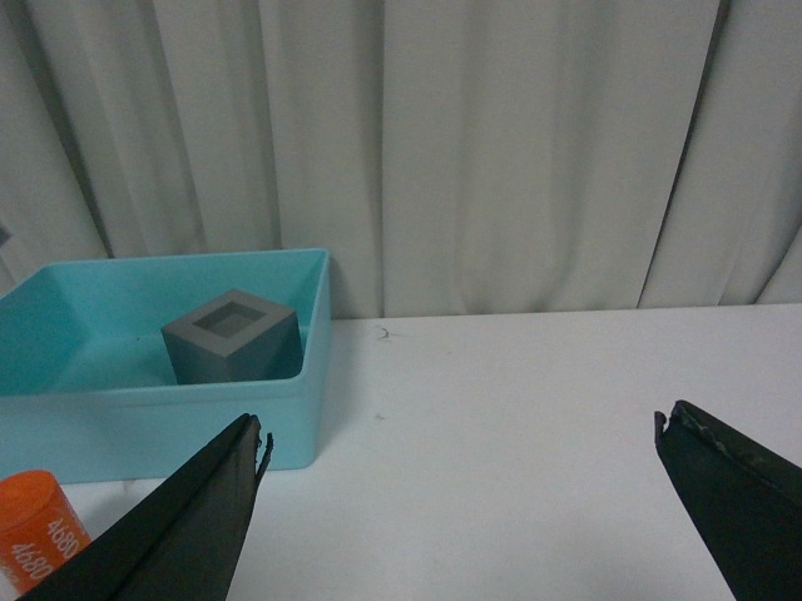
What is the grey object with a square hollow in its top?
It is a grey block with a square recess in its top face.
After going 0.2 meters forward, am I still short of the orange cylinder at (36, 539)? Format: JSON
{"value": false}
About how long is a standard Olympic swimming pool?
50 metres
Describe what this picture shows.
A gripper's two dark jaws are open over a white table with a light blue bin holding a grey block, an orange cylinder at the lower left, and pale curtains behind.
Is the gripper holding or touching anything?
No, the gripper's jaws are open and there is nothing between them.
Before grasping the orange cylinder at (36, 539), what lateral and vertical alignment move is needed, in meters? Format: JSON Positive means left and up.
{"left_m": 0.232, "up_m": -0.205}
